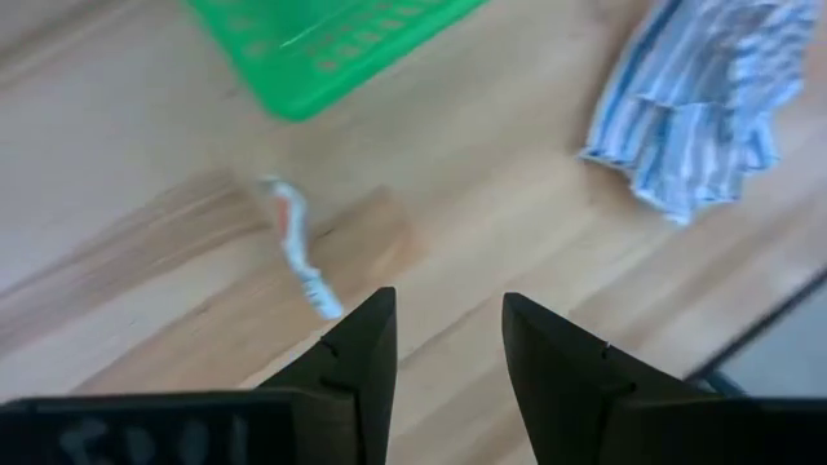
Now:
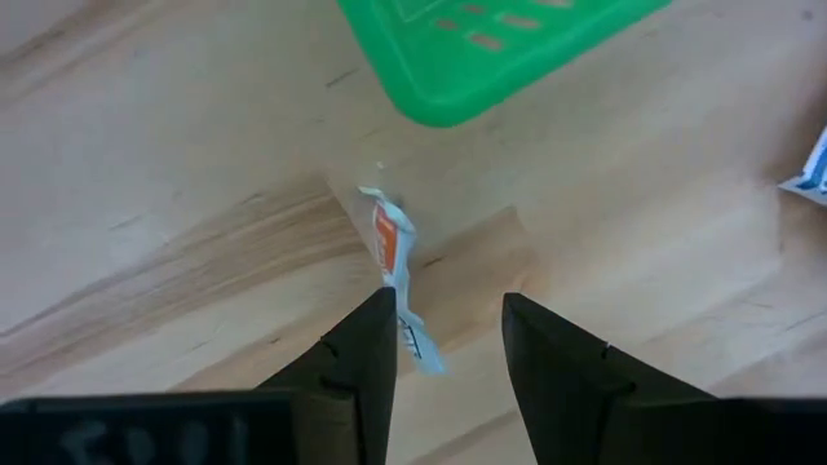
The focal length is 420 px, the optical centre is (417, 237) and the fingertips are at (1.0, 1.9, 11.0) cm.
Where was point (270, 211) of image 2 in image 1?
[188, 199]
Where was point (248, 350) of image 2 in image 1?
[180, 322]
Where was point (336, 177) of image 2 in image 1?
[239, 168]
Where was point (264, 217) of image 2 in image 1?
[183, 205]
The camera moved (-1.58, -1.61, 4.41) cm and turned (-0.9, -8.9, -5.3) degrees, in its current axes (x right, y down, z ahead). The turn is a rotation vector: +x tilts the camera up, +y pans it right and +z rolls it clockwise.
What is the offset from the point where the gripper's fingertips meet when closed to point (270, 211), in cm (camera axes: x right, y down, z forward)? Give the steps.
In image 1: (188, 199)
Lens distortion: small
Corrected for the turn = (188, 199) rotated by (0.9, 8.9, 5.3) degrees = (271, 178)
Shift in y = 178 - 211 = -33 px
Pixels from centre = 178 - 237 = -59 px
Depth = (focal length * move down - pixels from centre * move ahead) / shift = (420 * (-1.61) - (-59) * 4.41) / (-33) = (-676.2 - (-260.19)) / (-33) = -416.01 / (-33) = 12.6 cm
Right of the camera = (x - centre x) * depth / focal length = (270 - 417) * 12.6 / 420 = -4.4 cm
Down from the camera = (y - centre y) * depth / focal length = (211 - 237) * 12.6 / 420 = -0.8 cm
From the fingertips = (right, down, depth) - fingertips = (-4.4, -0.8, 12.6) - (1.0, 1.9, 11.0) = (-5.4, -2.7, 1.6) cm
Between the fingers? no
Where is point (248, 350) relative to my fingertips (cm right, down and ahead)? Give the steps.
In image 1: (180, 322)
Lens distortion: small
Corrected for the turn = (180, 322) rotated by (0.9, 8.9, 5.3) degrees = (254, 292)
Shift in y = 292 - 350 = -58 px
Pixels from centre = 292 - 237 = 55 px
Depth = (focal length * move down - pixels from centre * move ahead) / shift = (420 * (-1.61) - 55 * 4.41) / (-58) = (-676.2 - 242.55) / (-58) = -918.75 / (-58) = 15.8 cm
Right of the camera = (x - centre x) * depth / focal length = (248 - 417) * 15.8 / 420 = -6.4 cm
Down from the camera = (y - centre y) * depth / focal length = (350 - 237) * 15.8 / 420 = 4.3 cm
From the fingertips = (right, down, depth) - fingertips = (-6.4, 4.3, 15.8) - (1.0, 1.9, 11.0) = (-7.4, 2.4, 4.8) cm
Between the fingers? no
